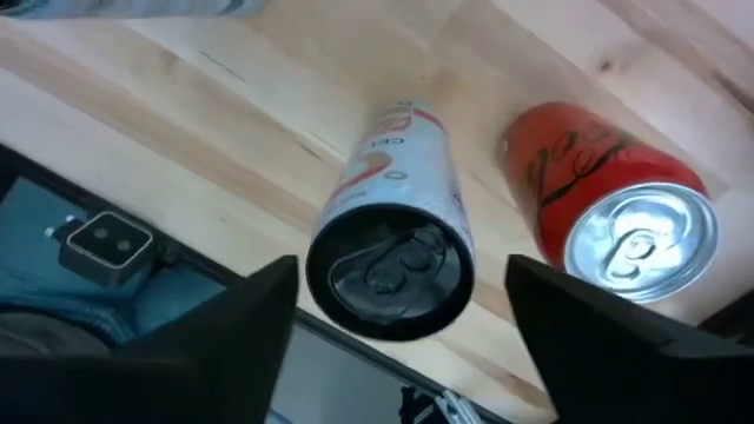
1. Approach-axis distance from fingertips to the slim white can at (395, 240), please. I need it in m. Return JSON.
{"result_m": 0.012}
